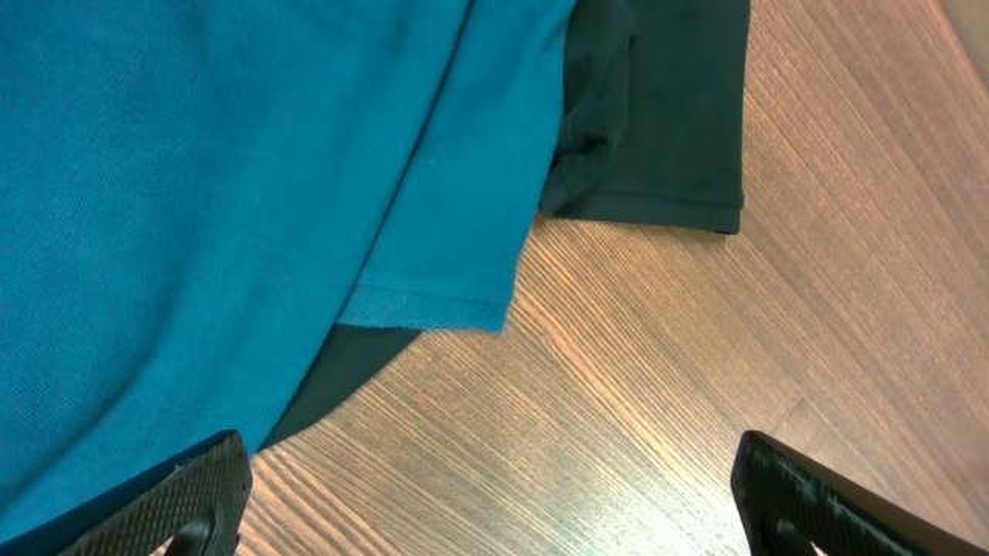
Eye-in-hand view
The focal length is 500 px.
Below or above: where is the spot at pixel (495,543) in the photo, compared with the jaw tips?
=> below
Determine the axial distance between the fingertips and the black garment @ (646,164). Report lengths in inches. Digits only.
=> 7.7
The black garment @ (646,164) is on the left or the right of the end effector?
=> right
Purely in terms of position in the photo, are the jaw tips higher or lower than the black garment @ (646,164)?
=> lower
